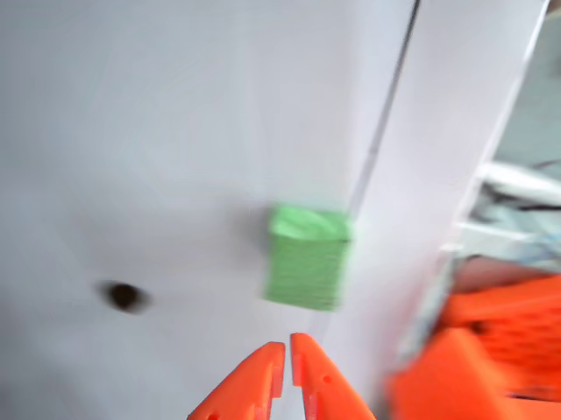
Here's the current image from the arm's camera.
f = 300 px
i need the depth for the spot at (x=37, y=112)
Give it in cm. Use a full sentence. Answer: In this image, the depth of the spot at (x=37, y=112) is roughly 15.8 cm.
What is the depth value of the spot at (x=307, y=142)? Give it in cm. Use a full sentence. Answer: From where the picture was taken, the spot at (x=307, y=142) is about 15.4 cm away.
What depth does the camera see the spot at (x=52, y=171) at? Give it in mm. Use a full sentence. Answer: The spot at (x=52, y=171) sits 167 mm from the camera.
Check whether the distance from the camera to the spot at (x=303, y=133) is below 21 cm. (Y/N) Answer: Y
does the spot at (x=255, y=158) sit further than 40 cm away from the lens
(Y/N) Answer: N
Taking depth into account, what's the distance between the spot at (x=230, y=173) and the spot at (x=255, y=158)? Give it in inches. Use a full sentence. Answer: In the real scene, the spot at (x=230, y=173) and the spot at (x=255, y=158) are separated by 0.6 in, point to point.
